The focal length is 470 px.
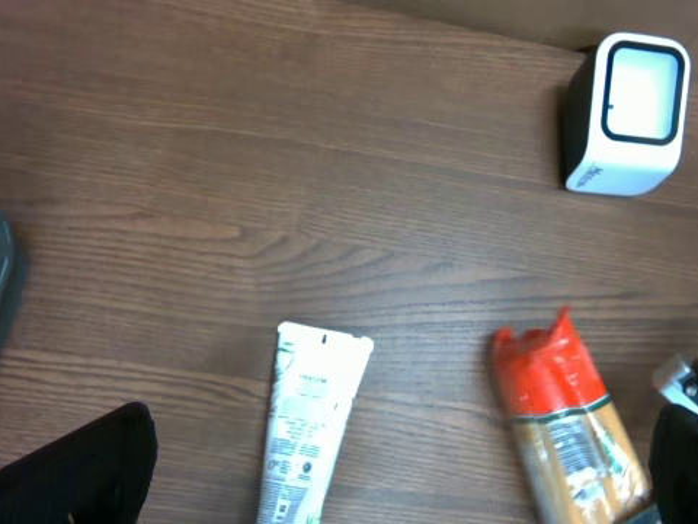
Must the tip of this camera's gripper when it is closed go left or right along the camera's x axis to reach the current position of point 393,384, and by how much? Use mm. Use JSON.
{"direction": "right", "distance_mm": 28}

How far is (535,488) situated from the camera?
1.149 feet

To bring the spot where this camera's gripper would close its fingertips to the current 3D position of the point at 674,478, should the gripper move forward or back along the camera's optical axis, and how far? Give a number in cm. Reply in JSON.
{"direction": "back", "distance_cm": 1.9}

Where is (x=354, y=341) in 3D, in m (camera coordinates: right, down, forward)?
(0.005, 0.064, 0.385)

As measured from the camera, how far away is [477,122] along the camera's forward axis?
0.456m

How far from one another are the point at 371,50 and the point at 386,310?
262 millimetres

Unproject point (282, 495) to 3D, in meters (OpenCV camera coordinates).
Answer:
(-0.044, 0.159, 0.326)

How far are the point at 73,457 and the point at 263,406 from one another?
12.43 inches

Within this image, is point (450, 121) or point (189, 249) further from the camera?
point (450, 121)

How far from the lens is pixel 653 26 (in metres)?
0.438

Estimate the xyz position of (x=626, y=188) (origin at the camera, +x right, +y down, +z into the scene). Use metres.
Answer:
(0.264, -0.070, 0.424)

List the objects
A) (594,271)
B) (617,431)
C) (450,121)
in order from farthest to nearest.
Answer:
(450,121) → (594,271) → (617,431)

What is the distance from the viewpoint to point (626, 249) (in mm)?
429

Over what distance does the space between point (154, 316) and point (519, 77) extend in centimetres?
41.2

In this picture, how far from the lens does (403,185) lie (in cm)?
43.5

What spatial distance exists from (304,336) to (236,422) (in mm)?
84

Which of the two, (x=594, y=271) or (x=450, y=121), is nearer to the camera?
(x=594, y=271)

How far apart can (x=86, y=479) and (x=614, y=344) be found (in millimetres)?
432

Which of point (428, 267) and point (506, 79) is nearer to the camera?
point (428, 267)

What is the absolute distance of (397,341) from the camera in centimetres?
39.7

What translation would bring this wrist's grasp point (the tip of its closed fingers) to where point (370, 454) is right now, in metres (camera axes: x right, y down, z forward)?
(0.008, 0.119, 0.278)

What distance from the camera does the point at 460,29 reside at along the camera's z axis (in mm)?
483

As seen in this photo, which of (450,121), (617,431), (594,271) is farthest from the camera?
(450,121)

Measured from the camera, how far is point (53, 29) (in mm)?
459

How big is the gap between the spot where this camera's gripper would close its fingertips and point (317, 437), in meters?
0.272

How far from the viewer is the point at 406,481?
369mm

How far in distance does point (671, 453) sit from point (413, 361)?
1.045 feet
